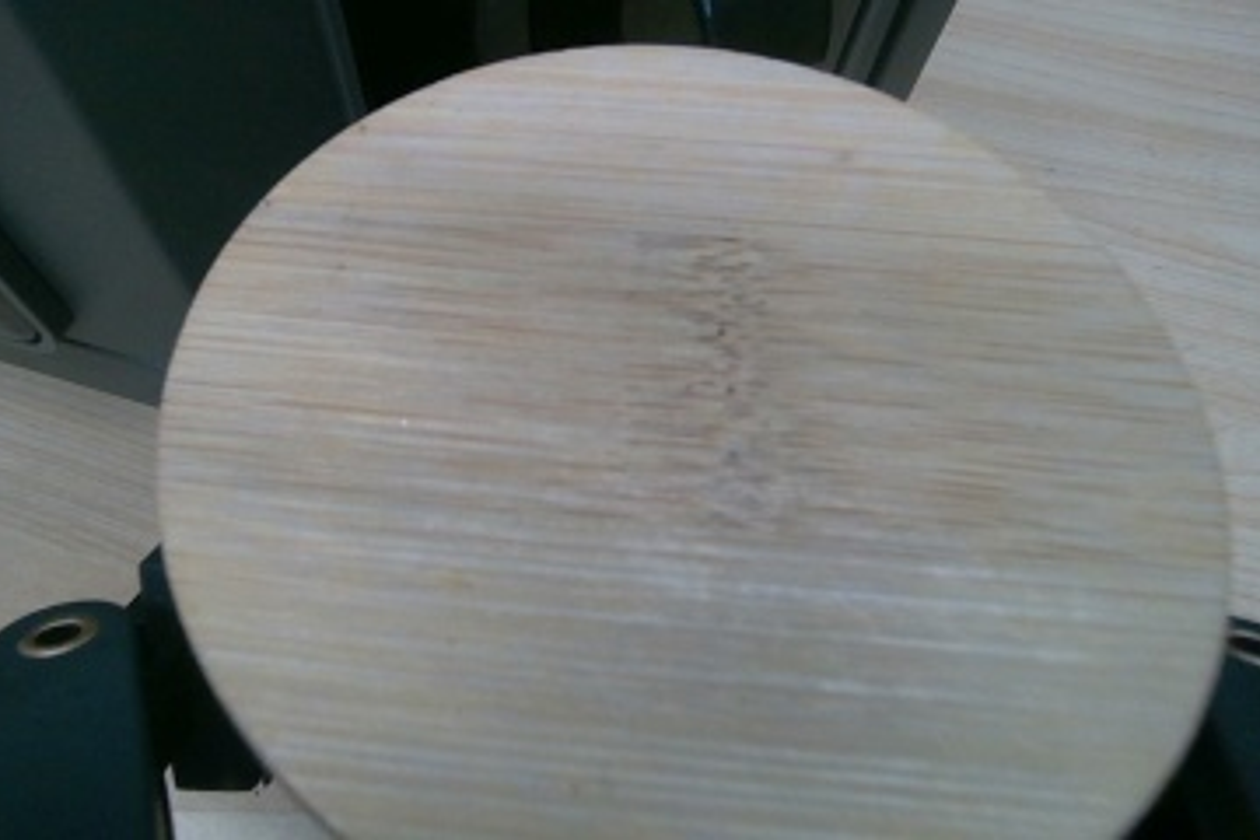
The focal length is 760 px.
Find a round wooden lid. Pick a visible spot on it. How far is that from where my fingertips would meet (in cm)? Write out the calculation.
Where the fingertips would meet: pixel (590, 478), depth ~ 11.2 cm
Round wooden lid: pixel (701, 456), depth ~ 6.3 cm
Ahead = object depth - fingertip depth = 6.3 - 11.2 = -4.9 cm
Right of the fingertips ~ 0.5 cm
Down from the fingertips ~ -0.5 cm
Total distance = sqrt(ahead**2 + right**2 + down**2) = sqrt((-4.9)**2 + 0.5**2 + (-0.5)**2) = 5.0 cm
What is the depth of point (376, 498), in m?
0.063
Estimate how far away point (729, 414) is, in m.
0.064
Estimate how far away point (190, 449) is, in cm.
6.5
